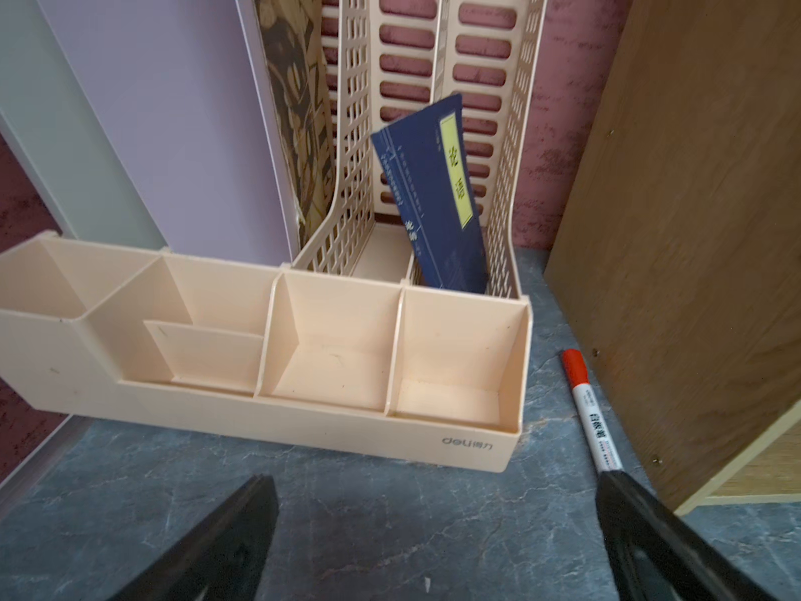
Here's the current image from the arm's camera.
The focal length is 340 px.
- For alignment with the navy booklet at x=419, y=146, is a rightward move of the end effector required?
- no
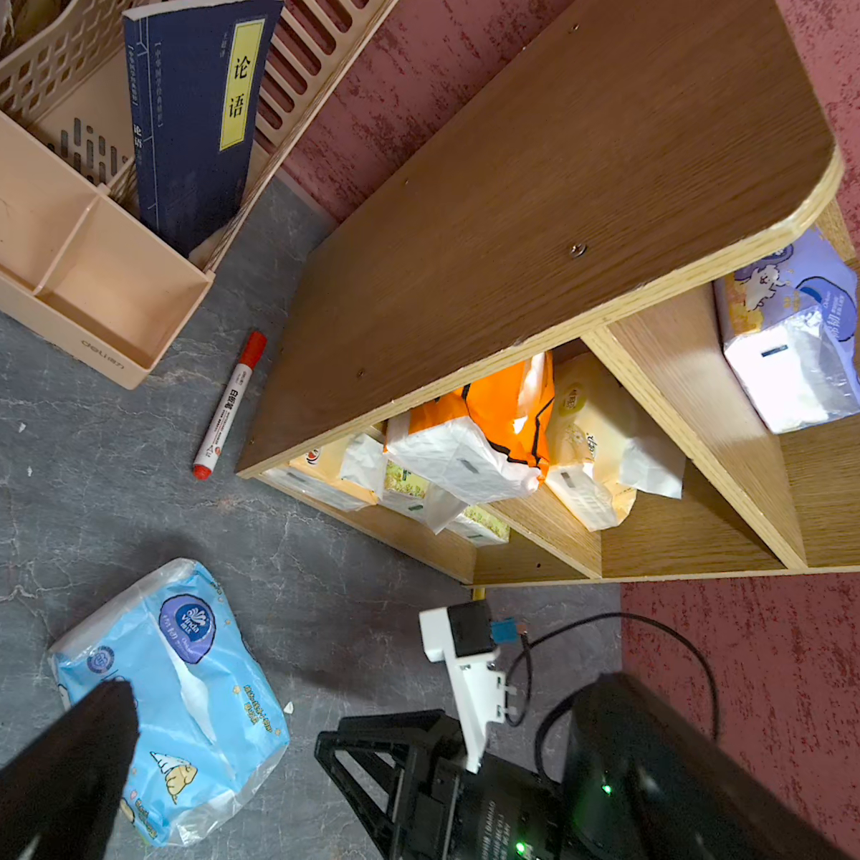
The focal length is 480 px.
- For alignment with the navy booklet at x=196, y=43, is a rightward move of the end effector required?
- no
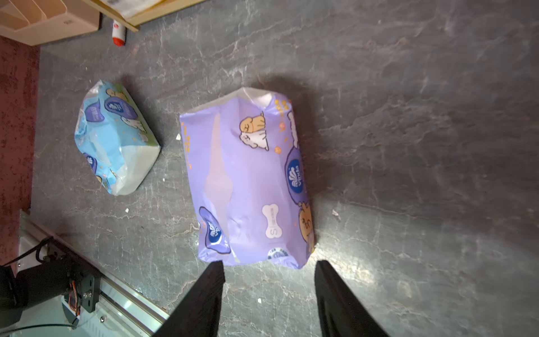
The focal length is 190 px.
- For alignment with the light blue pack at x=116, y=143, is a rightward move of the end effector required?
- no
